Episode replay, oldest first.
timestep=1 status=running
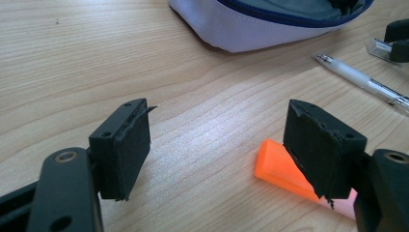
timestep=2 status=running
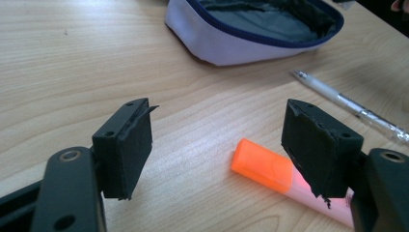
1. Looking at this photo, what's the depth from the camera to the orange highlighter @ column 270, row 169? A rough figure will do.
Looks like 139 millimetres.
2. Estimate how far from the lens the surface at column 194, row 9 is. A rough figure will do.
The surface at column 194, row 9 sits about 179 millimetres away.
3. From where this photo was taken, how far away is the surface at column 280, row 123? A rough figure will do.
Roughly 189 millimetres.
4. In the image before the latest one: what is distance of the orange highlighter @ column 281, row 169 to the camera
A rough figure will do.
117 millimetres, roughly.
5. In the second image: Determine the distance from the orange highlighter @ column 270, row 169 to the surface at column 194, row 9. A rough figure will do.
approx 143 millimetres
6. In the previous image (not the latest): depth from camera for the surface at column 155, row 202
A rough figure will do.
Somewhere near 108 millimetres.
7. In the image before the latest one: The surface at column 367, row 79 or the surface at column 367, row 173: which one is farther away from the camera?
The more distant is the surface at column 367, row 79.
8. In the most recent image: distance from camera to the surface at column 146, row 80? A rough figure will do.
About 174 millimetres.
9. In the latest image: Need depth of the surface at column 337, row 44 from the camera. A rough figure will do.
It's roughly 327 millimetres from the lens.
